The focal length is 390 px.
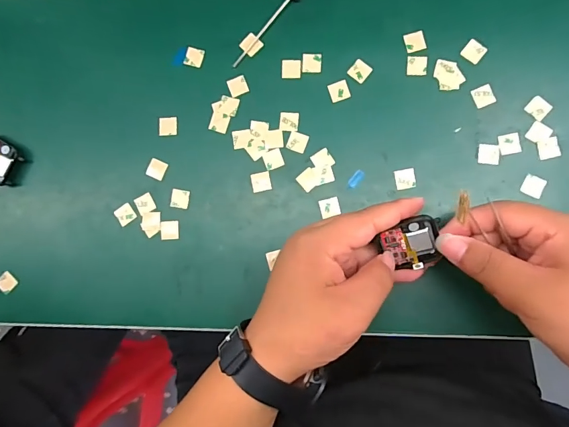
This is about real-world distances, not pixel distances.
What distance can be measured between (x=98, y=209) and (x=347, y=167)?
215 millimetres

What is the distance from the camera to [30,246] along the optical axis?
0.344 m

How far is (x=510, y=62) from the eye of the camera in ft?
1.010

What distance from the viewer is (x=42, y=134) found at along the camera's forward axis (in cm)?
36.6

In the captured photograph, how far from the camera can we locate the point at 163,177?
340 millimetres

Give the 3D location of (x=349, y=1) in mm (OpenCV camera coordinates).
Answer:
(55, -176, 327)

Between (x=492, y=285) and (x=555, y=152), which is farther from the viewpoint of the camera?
(x=555, y=152)

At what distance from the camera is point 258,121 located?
0.331 m

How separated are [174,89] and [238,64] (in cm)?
6.0

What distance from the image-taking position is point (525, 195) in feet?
0.987

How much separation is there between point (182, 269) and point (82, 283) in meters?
0.088

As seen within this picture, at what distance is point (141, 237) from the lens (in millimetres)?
337

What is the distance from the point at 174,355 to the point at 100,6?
36.9cm

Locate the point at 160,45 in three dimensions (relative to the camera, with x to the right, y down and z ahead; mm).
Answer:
(-109, -147, 349)

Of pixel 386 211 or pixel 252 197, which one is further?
pixel 252 197

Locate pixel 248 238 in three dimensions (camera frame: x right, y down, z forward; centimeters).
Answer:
(-2.9, 2.0, 32.4)

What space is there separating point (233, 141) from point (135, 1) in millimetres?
159

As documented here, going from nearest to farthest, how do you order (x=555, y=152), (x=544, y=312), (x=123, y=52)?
(x=544, y=312)
(x=555, y=152)
(x=123, y=52)

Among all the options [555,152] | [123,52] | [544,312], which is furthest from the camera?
[123,52]

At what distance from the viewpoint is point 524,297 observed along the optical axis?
0.749 feet

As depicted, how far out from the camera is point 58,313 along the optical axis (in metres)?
0.348

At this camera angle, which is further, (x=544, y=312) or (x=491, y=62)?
(x=491, y=62)

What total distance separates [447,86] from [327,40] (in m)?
0.105
